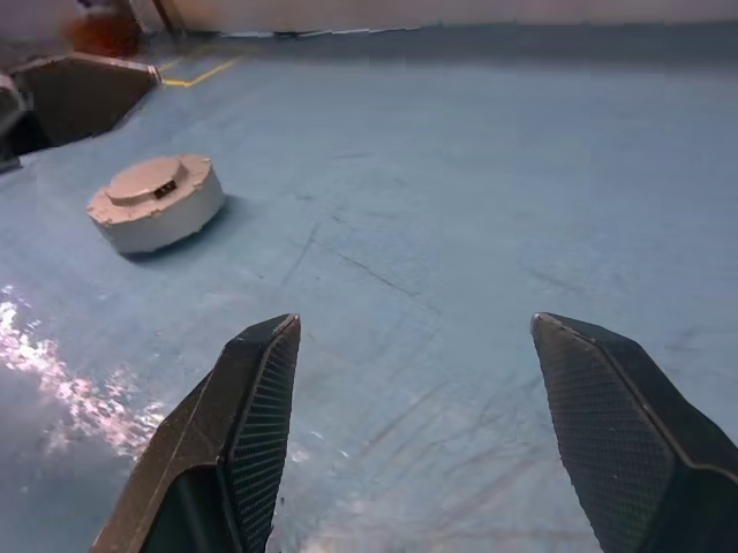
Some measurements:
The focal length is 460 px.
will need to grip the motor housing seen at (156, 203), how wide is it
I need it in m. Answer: 0.088 m
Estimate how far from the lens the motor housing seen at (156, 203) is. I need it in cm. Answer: 30.9 cm
